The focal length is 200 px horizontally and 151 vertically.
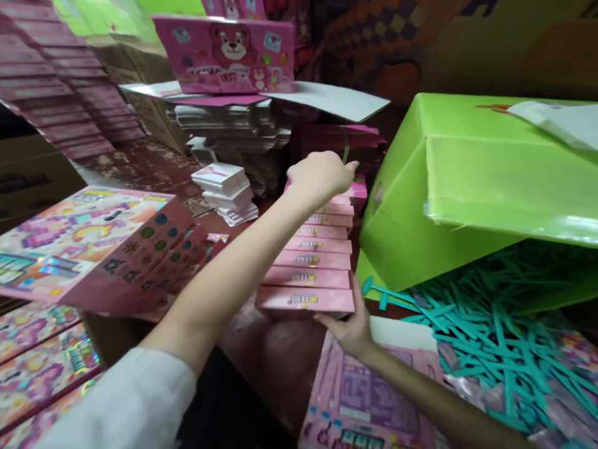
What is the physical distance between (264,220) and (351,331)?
0.249m

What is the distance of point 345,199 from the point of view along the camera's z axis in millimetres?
416

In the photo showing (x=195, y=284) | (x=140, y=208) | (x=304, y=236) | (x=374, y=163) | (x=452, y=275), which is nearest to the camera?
(x=195, y=284)

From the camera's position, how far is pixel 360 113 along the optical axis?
385 mm

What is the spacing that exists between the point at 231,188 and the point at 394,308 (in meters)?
0.517

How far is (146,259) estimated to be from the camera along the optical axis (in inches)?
10.07

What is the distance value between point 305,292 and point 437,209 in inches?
8.14

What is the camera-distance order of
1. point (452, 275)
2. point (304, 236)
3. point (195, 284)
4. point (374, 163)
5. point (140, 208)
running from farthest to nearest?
point (374, 163) > point (452, 275) > point (304, 236) > point (140, 208) > point (195, 284)

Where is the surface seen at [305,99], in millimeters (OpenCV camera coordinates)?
(13, -332, 395)

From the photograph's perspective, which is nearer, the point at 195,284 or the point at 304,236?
the point at 195,284

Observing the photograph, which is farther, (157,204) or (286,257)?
(286,257)

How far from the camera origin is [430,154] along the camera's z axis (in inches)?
8.69

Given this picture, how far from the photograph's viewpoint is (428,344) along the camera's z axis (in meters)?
0.356

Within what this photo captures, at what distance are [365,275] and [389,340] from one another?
159mm

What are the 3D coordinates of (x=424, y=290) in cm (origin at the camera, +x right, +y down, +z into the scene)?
(26.9, 18.7, 42.5)

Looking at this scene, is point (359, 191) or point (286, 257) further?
point (359, 191)

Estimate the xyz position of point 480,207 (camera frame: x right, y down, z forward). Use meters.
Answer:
(0.153, -0.019, 0.165)

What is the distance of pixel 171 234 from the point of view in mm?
285

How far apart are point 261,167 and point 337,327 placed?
51.0 centimetres

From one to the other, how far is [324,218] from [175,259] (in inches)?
10.21

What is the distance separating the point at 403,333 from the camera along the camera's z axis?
370 mm

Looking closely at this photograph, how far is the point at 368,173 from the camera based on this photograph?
59.5cm

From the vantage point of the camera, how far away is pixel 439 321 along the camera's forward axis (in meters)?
0.379
